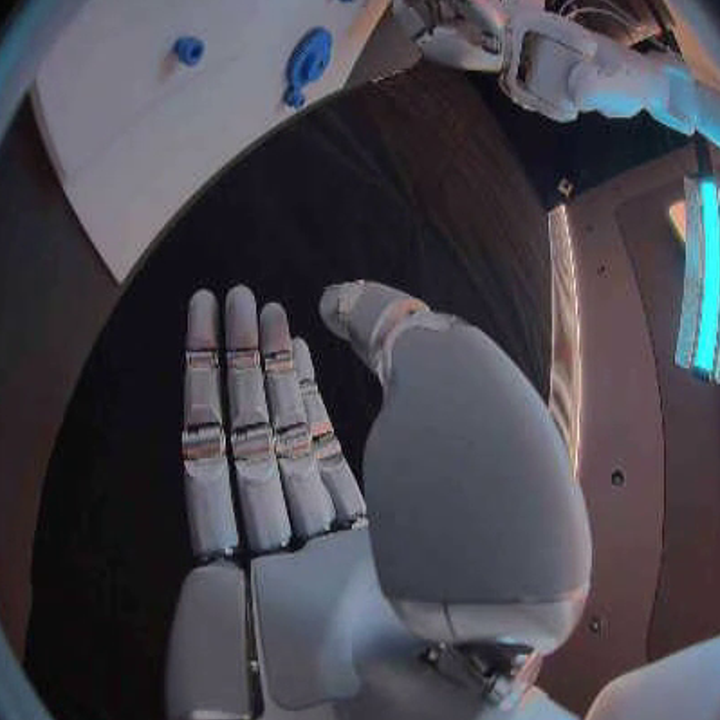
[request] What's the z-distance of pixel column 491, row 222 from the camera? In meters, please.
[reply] 1.227m.
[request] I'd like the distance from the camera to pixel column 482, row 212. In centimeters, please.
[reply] 119.0cm.
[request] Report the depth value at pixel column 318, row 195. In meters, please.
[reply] 0.746m.
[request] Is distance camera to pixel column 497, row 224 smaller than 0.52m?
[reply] No.
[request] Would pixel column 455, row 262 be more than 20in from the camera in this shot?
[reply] Yes.
